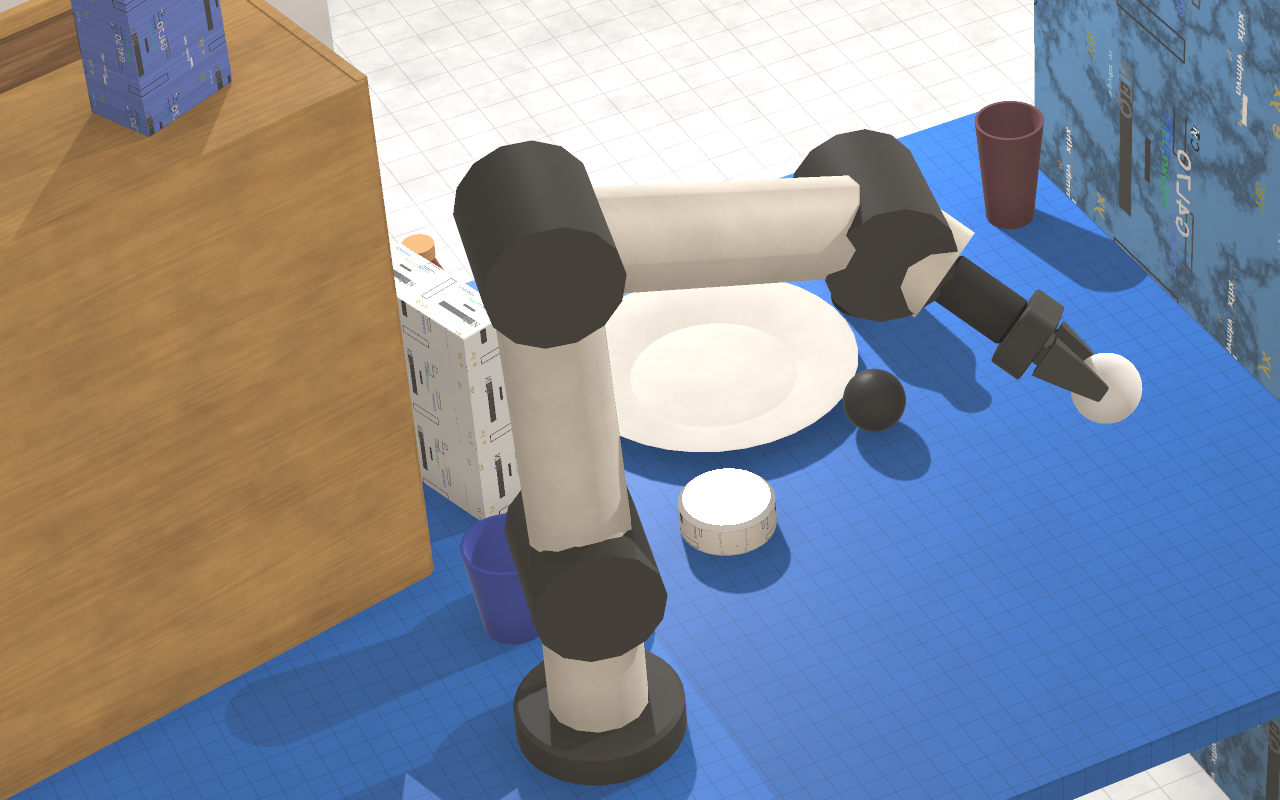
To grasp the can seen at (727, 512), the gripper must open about 0.08 meters.
